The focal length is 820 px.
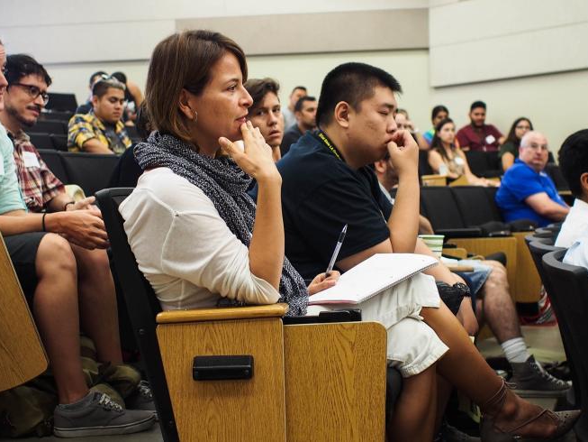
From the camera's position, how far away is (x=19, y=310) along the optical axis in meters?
2.33

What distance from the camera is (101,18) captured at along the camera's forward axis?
11.0 metres

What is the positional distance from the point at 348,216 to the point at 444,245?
193cm

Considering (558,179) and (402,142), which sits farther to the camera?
(558,179)

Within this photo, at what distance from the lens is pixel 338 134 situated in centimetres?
254

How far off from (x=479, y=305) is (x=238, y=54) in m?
2.02

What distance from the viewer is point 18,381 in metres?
2.34

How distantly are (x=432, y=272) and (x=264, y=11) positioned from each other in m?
8.61

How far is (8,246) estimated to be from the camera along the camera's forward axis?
8.37 feet

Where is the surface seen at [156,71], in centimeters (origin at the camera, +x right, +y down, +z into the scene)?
(-29, -32, 175)

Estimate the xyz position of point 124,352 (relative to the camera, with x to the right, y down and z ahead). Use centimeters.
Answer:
(-66, 51, 320)

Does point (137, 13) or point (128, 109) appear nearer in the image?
point (128, 109)

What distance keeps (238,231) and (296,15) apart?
9.27 metres

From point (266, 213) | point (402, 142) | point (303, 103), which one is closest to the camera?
point (266, 213)

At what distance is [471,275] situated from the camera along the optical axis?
3363 millimetres

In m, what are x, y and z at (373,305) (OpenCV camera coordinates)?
(0.19, 0.20, 1.90)

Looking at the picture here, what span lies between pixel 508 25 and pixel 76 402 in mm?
8003

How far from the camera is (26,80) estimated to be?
3210mm

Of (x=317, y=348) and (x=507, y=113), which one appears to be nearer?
(x=317, y=348)

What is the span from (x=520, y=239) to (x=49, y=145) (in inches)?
117

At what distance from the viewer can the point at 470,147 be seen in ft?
31.2

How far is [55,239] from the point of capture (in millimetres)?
2549

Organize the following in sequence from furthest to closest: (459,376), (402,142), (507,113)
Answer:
(507,113) → (402,142) → (459,376)
